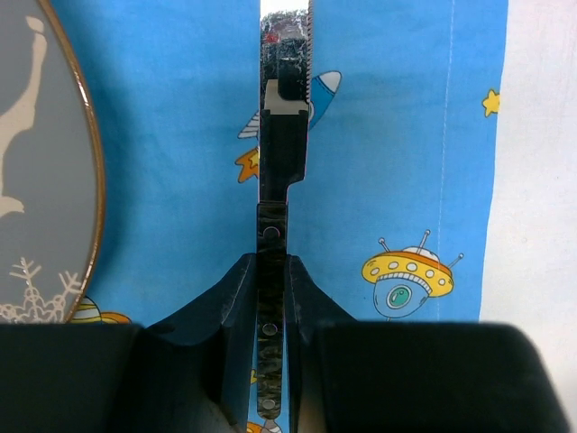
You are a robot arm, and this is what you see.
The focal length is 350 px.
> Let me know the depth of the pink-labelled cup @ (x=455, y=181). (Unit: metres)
not in frame
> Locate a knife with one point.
(x=284, y=135)
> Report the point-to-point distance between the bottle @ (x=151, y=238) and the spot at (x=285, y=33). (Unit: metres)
not in frame
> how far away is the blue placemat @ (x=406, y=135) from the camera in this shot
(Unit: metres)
0.163 m
